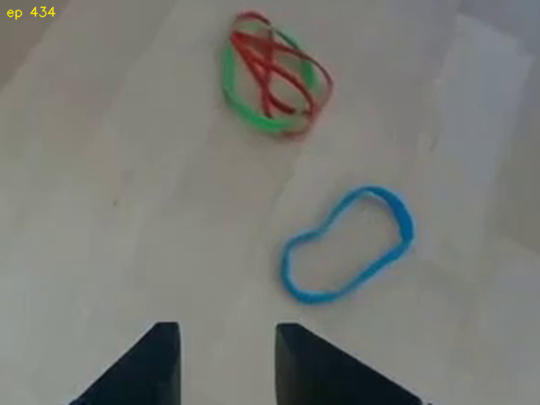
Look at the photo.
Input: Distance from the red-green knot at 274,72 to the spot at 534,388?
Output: 18.9 centimeters.
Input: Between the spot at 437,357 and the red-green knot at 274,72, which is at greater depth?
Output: The red-green knot at 274,72.
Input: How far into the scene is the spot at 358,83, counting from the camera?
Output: 33.5 centimeters.
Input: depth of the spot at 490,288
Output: 30.0 centimeters.
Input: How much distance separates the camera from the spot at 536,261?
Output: 31.5 centimeters.
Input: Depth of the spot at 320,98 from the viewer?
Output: 32.3 centimeters.
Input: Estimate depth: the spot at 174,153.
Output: 28.3 centimeters.
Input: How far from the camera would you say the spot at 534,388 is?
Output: 28.3 centimeters.
